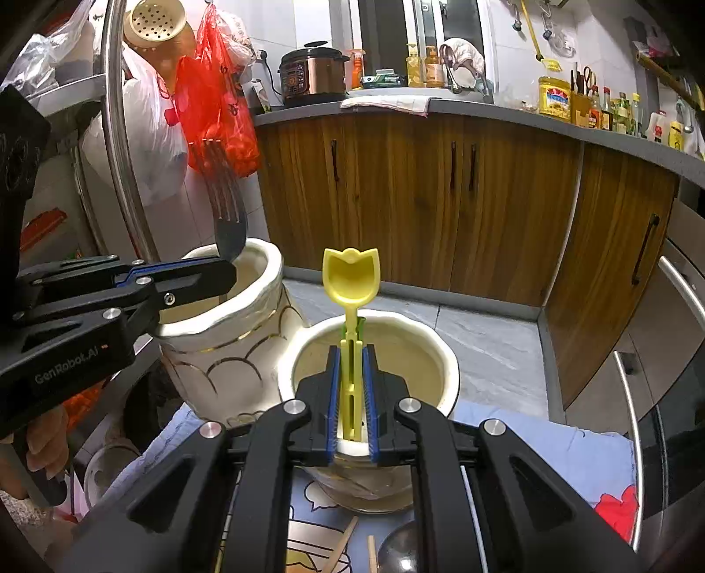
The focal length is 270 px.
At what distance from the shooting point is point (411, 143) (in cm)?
75.3

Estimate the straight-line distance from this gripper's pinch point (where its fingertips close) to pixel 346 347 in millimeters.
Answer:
18

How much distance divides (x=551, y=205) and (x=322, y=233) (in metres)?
0.875

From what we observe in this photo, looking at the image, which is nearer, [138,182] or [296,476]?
[296,476]

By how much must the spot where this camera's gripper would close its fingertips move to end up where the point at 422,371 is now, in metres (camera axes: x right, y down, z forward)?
(0.037, 0.006, 0.003)

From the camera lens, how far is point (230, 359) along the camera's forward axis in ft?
0.352

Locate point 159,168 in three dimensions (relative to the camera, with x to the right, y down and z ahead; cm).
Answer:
(-45.5, -28.9, 48.4)

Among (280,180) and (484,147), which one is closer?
(484,147)

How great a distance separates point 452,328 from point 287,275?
803 millimetres

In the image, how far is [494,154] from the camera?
0.667 metres

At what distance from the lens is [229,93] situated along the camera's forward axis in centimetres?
62.1

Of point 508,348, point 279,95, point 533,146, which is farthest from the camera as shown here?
point 279,95

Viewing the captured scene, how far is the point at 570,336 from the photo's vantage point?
59.8 cm

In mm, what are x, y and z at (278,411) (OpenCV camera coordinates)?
(-22, 37, 75)

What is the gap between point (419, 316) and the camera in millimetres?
1060

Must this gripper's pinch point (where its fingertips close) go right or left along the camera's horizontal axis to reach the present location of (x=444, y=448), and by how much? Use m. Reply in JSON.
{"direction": "right", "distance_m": 0.024}

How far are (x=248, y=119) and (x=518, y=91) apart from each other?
3.746 ft

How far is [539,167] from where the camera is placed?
623mm

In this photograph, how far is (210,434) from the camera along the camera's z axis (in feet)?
0.203

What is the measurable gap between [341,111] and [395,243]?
512 mm

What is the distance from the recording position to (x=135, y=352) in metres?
0.338

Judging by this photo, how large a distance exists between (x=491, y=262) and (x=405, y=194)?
0.394 m

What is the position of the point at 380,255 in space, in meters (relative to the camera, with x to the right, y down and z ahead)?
(0.123, -0.131, 1.045)

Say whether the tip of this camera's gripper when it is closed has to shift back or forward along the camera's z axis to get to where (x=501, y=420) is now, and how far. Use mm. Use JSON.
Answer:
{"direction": "forward", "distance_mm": 57}

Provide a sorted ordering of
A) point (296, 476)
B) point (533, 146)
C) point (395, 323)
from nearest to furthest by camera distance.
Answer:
1. point (395, 323)
2. point (296, 476)
3. point (533, 146)

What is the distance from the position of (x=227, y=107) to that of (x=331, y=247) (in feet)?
2.244

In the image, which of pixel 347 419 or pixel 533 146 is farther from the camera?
pixel 533 146
